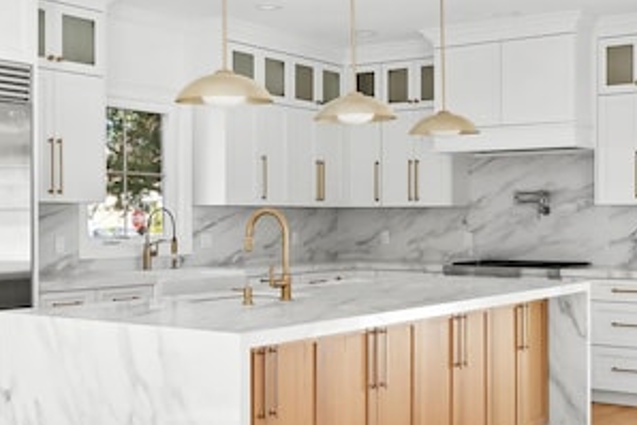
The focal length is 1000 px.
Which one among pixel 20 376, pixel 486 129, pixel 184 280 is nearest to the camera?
pixel 20 376

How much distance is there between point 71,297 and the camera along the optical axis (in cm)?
563

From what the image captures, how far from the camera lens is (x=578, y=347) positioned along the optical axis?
5.37 metres

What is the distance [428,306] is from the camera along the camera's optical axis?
4079 millimetres

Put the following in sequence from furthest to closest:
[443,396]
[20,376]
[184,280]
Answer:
[184,280]
[443,396]
[20,376]

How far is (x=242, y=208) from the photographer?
297 inches

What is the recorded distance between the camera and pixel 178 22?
6849 mm

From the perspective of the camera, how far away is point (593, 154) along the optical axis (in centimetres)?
731

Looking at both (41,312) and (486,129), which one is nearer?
(41,312)

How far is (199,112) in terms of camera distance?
22.9ft

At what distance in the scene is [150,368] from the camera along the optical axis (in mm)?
3247

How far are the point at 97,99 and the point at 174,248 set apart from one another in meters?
1.27

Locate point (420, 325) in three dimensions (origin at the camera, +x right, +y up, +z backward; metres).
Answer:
(0.43, -0.48, -4.27)

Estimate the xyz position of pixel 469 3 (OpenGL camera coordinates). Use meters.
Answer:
(0.97, 1.35, -6.41)

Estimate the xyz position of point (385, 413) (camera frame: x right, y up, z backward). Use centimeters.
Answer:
(27, -81, -405)

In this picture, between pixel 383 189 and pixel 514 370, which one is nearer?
pixel 514 370

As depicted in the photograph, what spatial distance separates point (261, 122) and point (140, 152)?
0.99 metres

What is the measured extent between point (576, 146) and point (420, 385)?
308 cm

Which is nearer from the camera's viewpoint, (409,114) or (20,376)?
(20,376)

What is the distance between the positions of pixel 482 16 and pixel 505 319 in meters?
2.67

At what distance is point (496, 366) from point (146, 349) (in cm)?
220

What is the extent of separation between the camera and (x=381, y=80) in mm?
7927

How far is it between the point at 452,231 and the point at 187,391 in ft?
16.7
